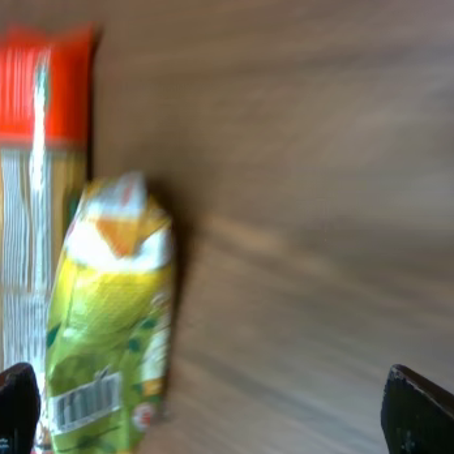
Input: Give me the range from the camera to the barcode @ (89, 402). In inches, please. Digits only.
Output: 8.0
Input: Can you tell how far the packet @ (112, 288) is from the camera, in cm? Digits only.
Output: 18.2
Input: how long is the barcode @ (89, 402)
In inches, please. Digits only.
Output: 1.4
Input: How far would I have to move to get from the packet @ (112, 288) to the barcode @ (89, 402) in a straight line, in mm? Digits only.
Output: 63
